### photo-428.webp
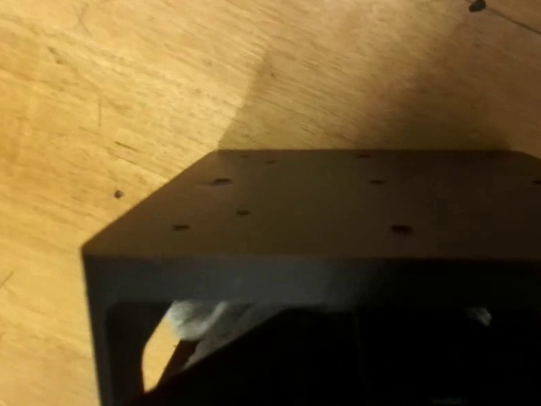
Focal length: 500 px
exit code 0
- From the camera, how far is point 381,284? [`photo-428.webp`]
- about 88 millimeters
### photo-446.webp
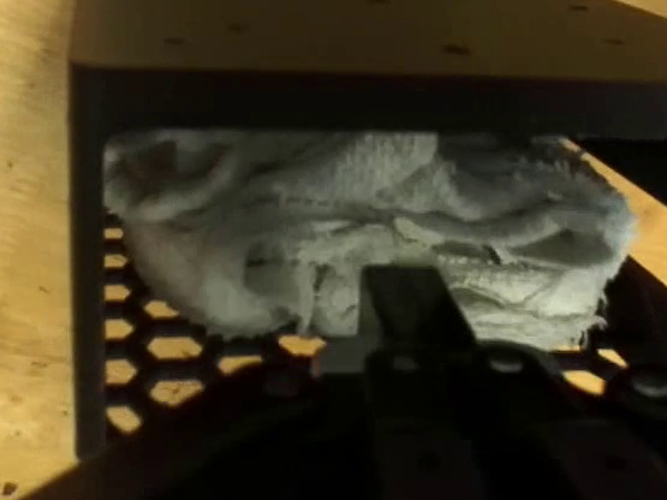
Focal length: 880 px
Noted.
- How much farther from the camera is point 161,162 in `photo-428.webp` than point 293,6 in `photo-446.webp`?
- 58 millimeters
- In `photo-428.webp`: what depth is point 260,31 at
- about 220 millimeters
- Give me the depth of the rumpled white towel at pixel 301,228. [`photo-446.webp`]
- about 176 millimeters
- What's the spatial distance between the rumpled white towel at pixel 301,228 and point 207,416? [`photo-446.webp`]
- about 69 millimeters
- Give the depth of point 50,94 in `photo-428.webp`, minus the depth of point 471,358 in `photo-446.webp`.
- 107 millimeters
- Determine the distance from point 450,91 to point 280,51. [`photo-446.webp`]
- about 28 millimeters
